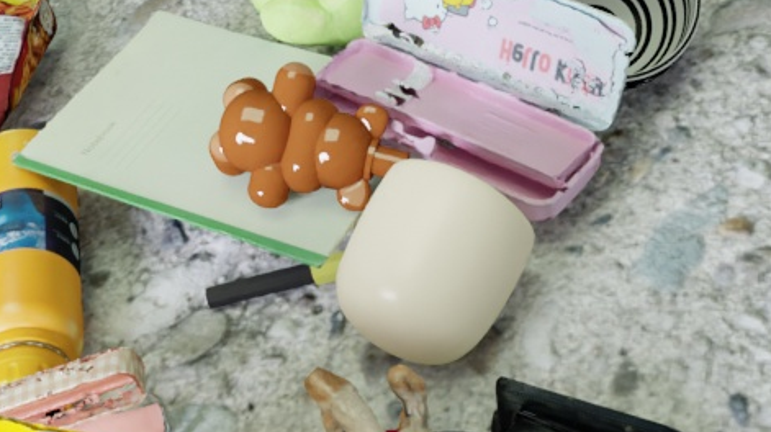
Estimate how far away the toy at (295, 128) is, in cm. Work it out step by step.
Edge pixels: (208, 152), (406, 152)
Actual size parallel to the image plane ≈ 12.5 cm
Size in the image = 406 - 208 = 198 px
Focal length ≈ 1500 px
Depth = focal length * actual size / size in the image = 1500 * 12.5 / 198 = 94.7 cm
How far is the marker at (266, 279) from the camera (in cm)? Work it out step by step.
Edge pixels: (206, 300), (337, 267)
Actual size parallel to the image plane ≈ 8.7 cm
Size in the image = sqrt((337 - 206)^2 + (300 - 267)^2) = 135 px
Depth = focal length * actual size / size in the image = 1500 * 8.7 / 135 = 96.7 cm
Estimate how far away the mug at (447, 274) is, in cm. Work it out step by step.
Edge pixels: (480, 180), (379, 348)
Actual size parallel to the image plane ≈ 11.7 cm
Size in the image = sqrt((480 - 379)^2 + (348 - 180)^2) = 196 px
Depth = focal length * actual size / size in the image = 1500 * 11.7 / 196 = 89.5 cm
